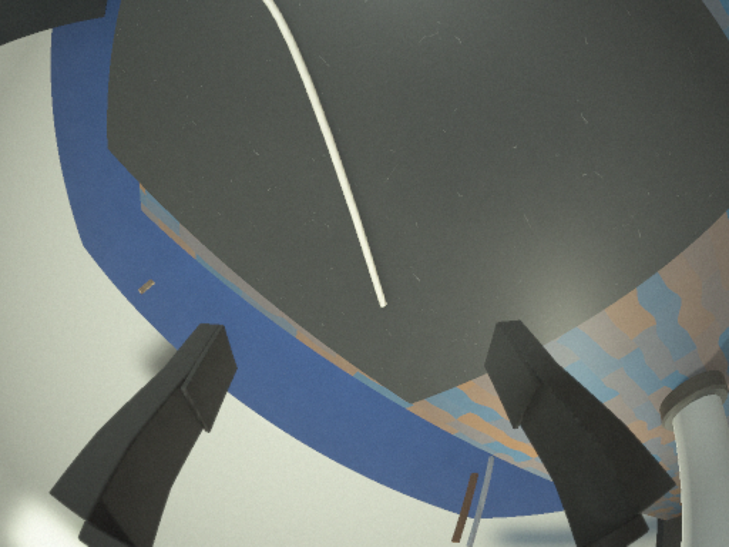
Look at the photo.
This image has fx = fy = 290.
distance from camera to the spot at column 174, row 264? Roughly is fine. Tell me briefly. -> It's about 2.17 metres away.
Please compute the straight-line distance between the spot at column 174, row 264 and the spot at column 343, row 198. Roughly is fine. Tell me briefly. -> Best guess: 2.56 metres.
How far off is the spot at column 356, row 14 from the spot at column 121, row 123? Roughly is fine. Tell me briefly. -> Roughly 0.32 metres.
